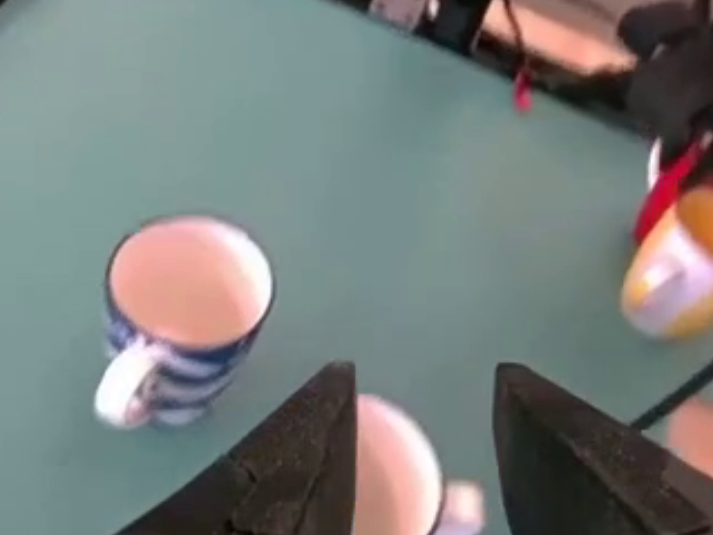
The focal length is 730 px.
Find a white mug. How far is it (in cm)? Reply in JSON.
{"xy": [416, 509], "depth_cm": 33.1}
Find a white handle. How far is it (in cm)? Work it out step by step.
Location: (119, 404)
Endpoints: (120, 427), (130, 344)
Size in pixels = sqrt((130 - 120)**2 + (427 - 344)**2) = 84 px
True size ~ 4.0 cm
Distance = focal length * true size / size in pixels = 730 * 4.0 / 84 = 34.8 cm
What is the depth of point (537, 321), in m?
0.57
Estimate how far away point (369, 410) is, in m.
0.35
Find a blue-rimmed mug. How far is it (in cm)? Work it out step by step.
Location: (188, 285)
Endpoints: (106, 316), (258, 330)
Size in pixels = sqrt((258 - 106)**2 + (330 - 316)**2) = 153 px
True size ~ 7.3 cm
Distance = focal length * true size / size in pixels = 730 * 7.3 / 153 = 34.8 cm
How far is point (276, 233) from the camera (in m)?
0.54
